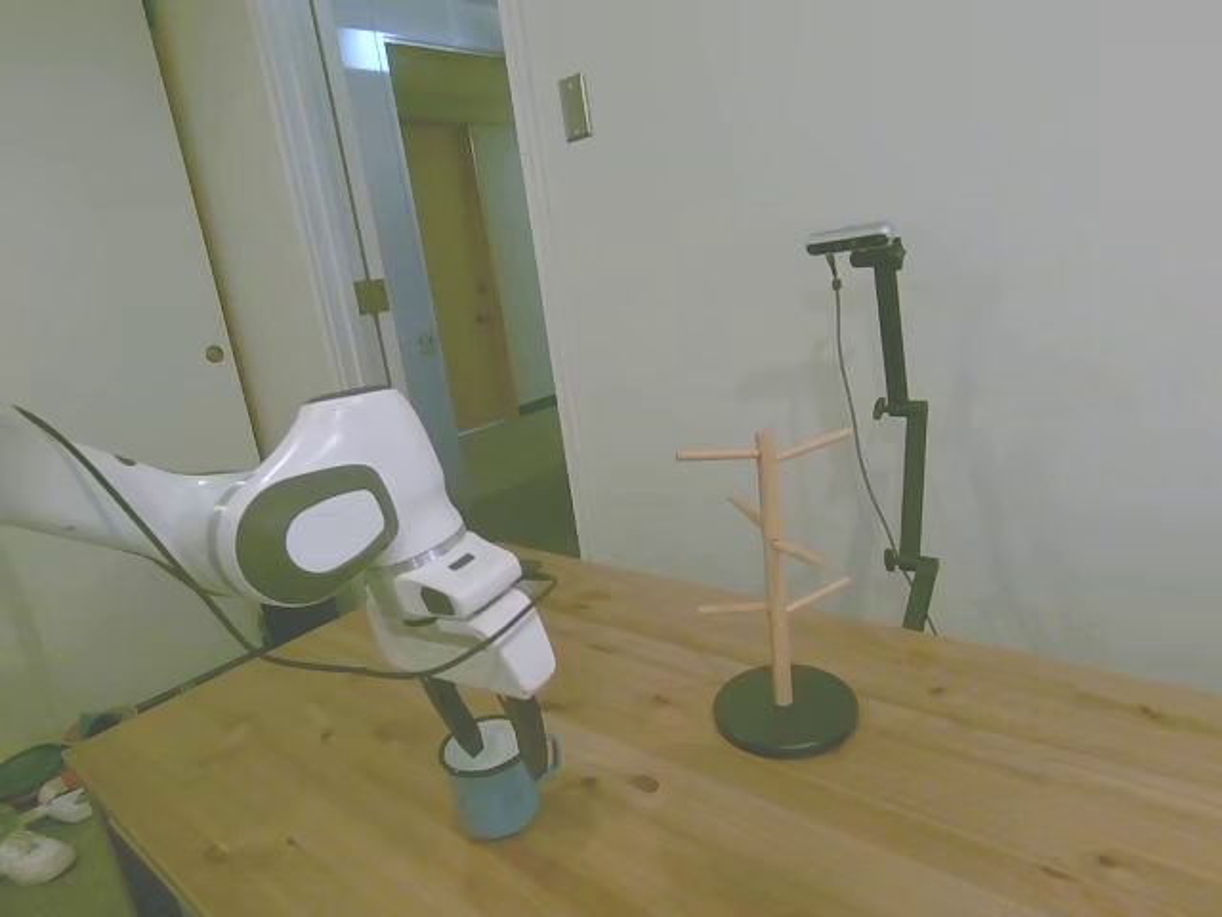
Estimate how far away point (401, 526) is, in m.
0.557
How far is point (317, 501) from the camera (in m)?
0.493
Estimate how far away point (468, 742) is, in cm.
68.5
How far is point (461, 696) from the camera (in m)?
0.682
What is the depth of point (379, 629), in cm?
67.4
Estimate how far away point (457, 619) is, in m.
0.562
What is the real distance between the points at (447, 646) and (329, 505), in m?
0.171
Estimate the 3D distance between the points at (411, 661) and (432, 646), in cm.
5.0
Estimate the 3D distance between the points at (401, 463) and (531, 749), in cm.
26.1
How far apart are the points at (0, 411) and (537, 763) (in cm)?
44.7
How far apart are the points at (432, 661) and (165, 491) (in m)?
0.244
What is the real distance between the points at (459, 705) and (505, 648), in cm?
16.6
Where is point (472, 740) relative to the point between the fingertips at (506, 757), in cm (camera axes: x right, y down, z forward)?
-3.5, -0.7, 2.3
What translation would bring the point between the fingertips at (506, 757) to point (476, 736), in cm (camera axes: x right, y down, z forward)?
-3.2, -0.9, 2.6
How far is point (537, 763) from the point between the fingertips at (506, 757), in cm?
4.9
